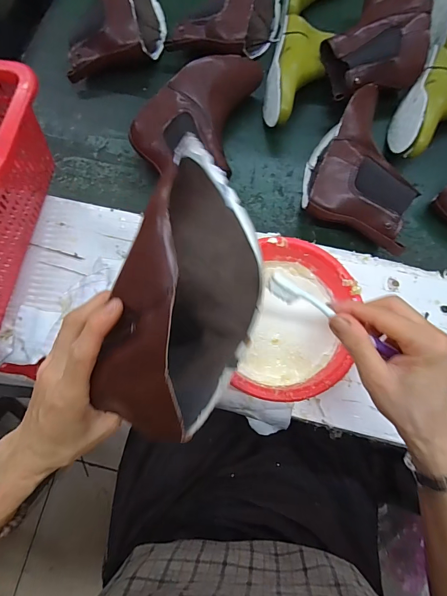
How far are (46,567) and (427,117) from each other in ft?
4.754

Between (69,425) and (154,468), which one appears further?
(154,468)

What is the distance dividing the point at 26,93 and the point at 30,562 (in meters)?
1.263

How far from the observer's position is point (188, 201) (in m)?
0.305

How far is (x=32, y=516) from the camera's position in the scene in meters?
1.072

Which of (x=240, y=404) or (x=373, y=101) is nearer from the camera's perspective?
(x=240, y=404)

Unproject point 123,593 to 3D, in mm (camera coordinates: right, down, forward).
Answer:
(-70, 205, 239)

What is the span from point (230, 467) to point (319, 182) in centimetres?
42.2

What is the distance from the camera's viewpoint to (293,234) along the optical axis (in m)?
0.550

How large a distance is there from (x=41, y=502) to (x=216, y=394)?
44.38 inches

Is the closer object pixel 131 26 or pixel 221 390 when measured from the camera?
pixel 221 390

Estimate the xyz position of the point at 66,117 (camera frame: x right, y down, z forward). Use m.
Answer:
(-0.282, -0.324, 0.619)

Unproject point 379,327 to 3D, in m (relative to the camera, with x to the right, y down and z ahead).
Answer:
(0.131, 0.025, 0.289)

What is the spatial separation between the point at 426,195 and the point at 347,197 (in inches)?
6.81

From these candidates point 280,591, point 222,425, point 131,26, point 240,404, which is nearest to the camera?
point 280,591

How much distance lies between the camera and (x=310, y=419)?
44.2cm

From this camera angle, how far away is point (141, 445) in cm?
49.0

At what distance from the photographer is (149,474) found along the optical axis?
1.541 ft

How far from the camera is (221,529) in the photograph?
369mm

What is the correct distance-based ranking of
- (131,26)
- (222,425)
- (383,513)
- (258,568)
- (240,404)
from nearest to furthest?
(258,568), (240,404), (222,425), (131,26), (383,513)

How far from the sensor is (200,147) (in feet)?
1.004

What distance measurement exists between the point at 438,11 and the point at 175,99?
1.669 ft

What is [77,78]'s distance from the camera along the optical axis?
62.2 centimetres
